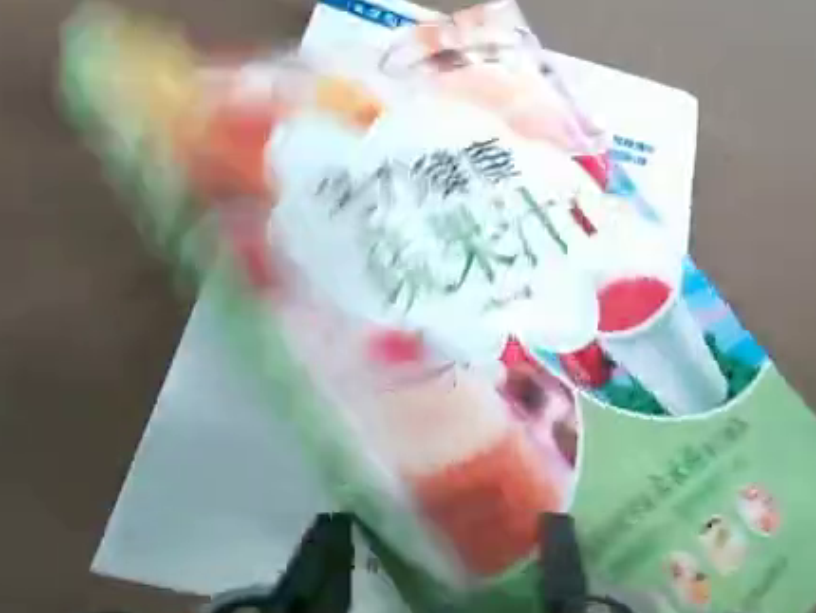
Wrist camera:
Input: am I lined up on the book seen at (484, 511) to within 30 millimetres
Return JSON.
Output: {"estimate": true}
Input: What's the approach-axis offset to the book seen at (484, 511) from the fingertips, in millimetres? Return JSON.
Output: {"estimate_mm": 55}
